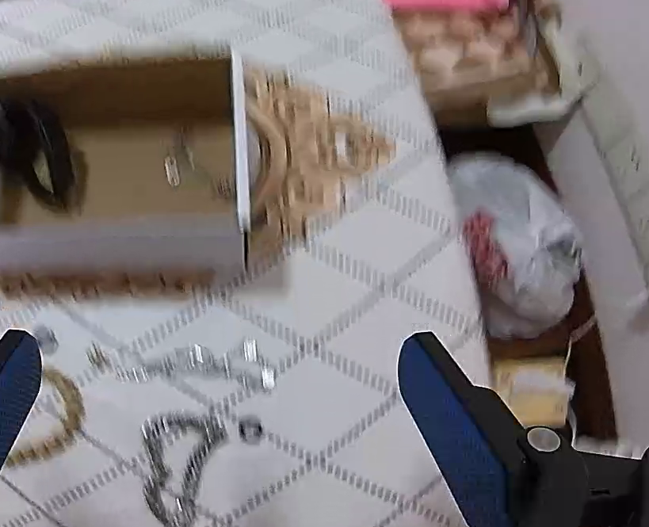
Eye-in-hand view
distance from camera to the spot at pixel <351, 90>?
Roughly 36.1 cm.
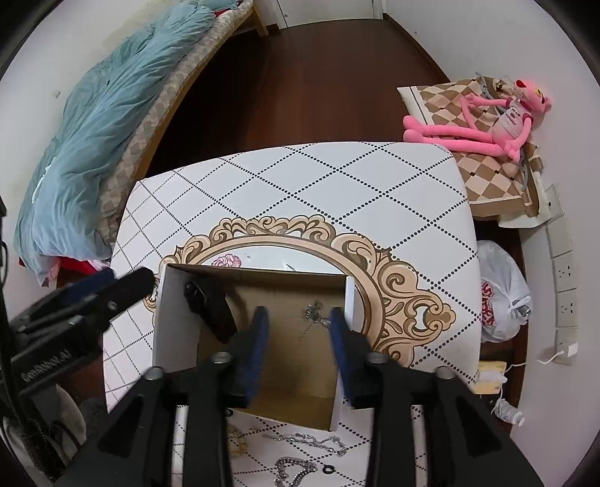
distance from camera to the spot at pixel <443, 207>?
Roughly 22.0 cm.
